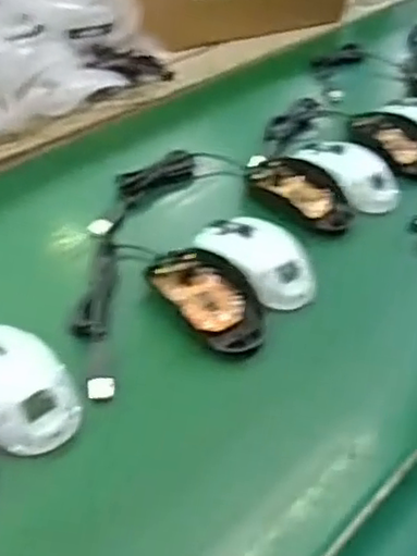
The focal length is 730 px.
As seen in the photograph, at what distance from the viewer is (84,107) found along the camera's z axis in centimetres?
69.5

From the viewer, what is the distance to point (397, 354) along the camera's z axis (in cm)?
53.4

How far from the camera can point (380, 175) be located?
653 mm

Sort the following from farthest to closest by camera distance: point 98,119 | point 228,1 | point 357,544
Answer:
point 228,1, point 98,119, point 357,544

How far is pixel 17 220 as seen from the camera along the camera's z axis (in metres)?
0.586

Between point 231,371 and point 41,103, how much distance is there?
1.040 ft

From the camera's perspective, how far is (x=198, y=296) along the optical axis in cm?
52.8

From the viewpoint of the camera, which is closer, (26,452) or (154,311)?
(26,452)

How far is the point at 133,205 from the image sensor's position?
2.012 ft

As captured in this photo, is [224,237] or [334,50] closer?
[224,237]

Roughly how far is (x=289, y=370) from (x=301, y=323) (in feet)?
0.136

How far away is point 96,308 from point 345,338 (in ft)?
0.605

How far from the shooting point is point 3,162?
63.5cm

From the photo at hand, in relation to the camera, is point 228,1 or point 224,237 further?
point 228,1

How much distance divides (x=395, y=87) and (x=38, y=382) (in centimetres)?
55.4

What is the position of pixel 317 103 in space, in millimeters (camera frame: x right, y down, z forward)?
(113, -180, 760)

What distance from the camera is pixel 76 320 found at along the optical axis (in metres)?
0.501

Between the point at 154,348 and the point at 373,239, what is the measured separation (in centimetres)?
22.3

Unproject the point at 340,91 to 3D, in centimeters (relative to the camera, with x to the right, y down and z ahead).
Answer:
(14.2, -19.9, 78.4)

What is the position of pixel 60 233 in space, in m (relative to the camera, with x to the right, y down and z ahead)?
(-0.115, -0.034, 0.584)

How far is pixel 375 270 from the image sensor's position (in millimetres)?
585

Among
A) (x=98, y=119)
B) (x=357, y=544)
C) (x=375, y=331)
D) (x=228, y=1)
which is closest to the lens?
(x=357, y=544)

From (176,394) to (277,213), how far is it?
0.661 feet
